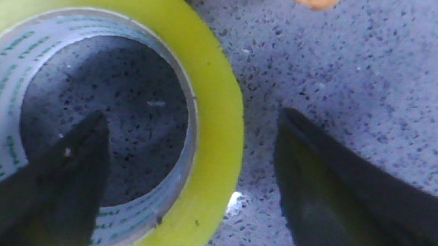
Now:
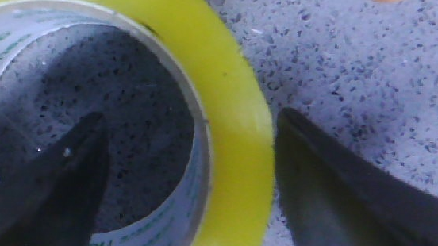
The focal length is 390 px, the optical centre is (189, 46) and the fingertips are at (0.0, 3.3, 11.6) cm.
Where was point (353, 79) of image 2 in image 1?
[317, 82]
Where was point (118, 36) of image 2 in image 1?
[129, 46]
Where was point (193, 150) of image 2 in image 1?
[186, 138]
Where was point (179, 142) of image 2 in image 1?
[176, 131]
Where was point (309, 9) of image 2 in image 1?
[281, 26]
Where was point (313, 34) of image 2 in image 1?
[284, 46]
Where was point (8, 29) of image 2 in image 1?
[47, 34]
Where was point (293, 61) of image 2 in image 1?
[268, 67]
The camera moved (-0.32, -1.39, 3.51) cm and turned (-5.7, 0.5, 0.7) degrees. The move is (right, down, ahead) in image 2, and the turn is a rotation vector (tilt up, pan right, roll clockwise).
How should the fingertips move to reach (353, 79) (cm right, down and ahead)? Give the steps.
In image 1: (317, 82)
Lens distortion: small
With the camera's turn undone = (317, 82) rotated by (5.7, -0.5, -0.7) degrees = (313, 42)
Shift in x = 313 - 353 = -40 px
Pixels from centre = 313 - 189 = 124 px
Depth = (focal length * move right - pixels from centre * move ahead) / shift = (390 * (-0.32) - 124 * 3.51) / (-40) = (-124.8 - 435.24) / (-40) = -560.04 / (-40) = 14.0 cm
Right of the camera = (x - centre x) * depth / focal length = (353 - 189) * 14.0 / 390 = 5.9 cm
Down from the camera = (y - centre y) * depth / focal length = (79 - 46) * 14.0 / 390 = 1.2 cm
From the fingertips = (right, down, depth) - fingertips = (5.9, 1.2, 14.0) - (0.0, 3.3, 11.6) = (5.9, -2.1, 2.4) cm
Would closing now pinch that exact spot? no
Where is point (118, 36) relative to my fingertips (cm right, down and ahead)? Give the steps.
In image 1: (129, 46)
Lens distortion: small
With the camera's turn undone = (129, 46) rotated by (5.7, -0.5, -0.7) degrees = (125, 8)
Shift in y = 8 - 36 = -28 px
Pixels from centre = 8 - 46 = -38 px
Depth = (focal length * move down - pixels from centre * move ahead) / shift = (390 * (-1.39) - (-38) * 3.51) / (-28) = (-542.1 - (-133.38)) / (-28) = -408.72 / (-28) = 14.6 cm
Right of the camera = (x - centre x) * depth / focal length = (118 - 189) * 14.6 / 390 = -2.7 cm
Down from the camera = (y - centre y) * depth / focal length = (36 - 46) * 14.6 / 390 = -0.4 cm
From the fingertips = (right, down, depth) - fingertips = (-2.7, -0.4, 14.6) - (0.0, 3.3, 11.6) = (-2.7, -3.7, 3.0) cm
Would closing now pinch that exact spot? no
